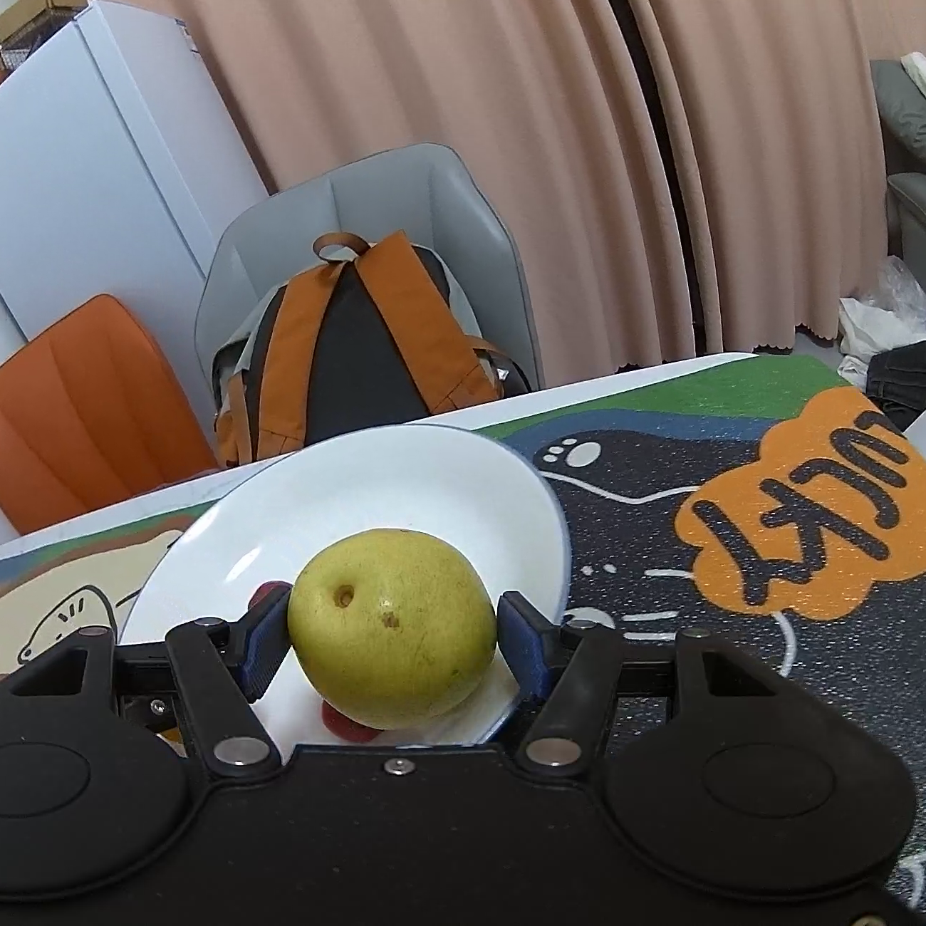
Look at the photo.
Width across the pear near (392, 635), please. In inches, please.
1.9 inches

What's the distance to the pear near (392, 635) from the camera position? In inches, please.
4.5 inches

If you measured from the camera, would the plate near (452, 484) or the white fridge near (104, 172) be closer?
the plate

